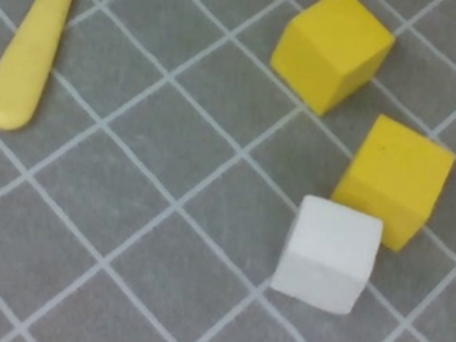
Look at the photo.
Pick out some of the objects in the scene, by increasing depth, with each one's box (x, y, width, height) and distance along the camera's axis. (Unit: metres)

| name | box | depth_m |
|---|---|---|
| white cube | [271, 196, 112, 119] | 0.347 |
| yellow cube | [331, 117, 125, 134] | 0.372 |

